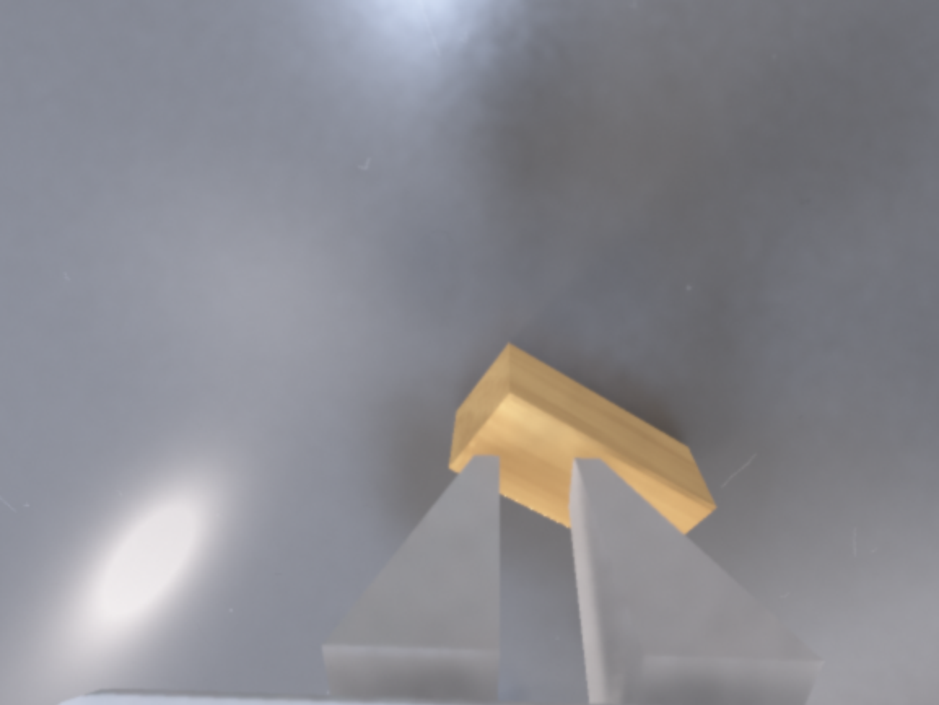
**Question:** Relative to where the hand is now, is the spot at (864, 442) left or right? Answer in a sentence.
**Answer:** With respect to the fingers, the spot at (864, 442) is located on the right.

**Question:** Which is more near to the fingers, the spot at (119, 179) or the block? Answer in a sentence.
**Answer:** Comparing distances from the fingertips to the spot at (119, 179) and to the block, the shorter one belongs to the block.

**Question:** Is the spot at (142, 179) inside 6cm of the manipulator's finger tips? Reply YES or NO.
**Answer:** NO

